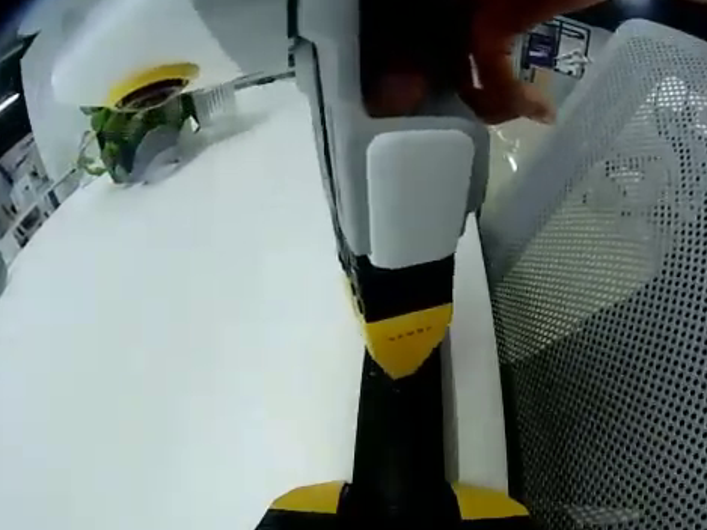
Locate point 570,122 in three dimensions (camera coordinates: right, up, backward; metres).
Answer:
(0.128, 0.098, -0.152)

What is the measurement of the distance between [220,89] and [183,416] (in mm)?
570

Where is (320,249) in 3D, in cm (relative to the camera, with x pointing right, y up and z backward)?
(-2.5, 1.2, -24.1)

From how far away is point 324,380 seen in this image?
0.519 feet

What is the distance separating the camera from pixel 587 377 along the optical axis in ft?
0.381

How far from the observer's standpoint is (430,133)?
49mm

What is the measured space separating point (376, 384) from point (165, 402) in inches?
5.26

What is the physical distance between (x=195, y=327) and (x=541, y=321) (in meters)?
0.223

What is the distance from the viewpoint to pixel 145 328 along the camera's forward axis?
20.6 centimetres

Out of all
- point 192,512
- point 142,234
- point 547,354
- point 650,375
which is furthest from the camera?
point 142,234

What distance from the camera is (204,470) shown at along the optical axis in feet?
0.410

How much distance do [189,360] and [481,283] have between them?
0.194m

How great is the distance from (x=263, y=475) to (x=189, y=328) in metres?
0.117

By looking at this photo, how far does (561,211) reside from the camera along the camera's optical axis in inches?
6.49

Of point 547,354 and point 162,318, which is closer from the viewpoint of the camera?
point 547,354

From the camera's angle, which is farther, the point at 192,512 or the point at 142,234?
the point at 142,234

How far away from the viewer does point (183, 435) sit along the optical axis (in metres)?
0.140

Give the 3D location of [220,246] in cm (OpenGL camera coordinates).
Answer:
(-11.8, 2.0, -26.7)

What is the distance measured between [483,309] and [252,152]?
40.5 centimetres

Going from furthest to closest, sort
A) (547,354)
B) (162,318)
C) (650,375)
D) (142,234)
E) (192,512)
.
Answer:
1. (142,234)
2. (162,318)
3. (547,354)
4. (192,512)
5. (650,375)

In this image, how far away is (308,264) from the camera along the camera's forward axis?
0.229m

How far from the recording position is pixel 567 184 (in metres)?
0.162

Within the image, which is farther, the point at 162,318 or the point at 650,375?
the point at 162,318
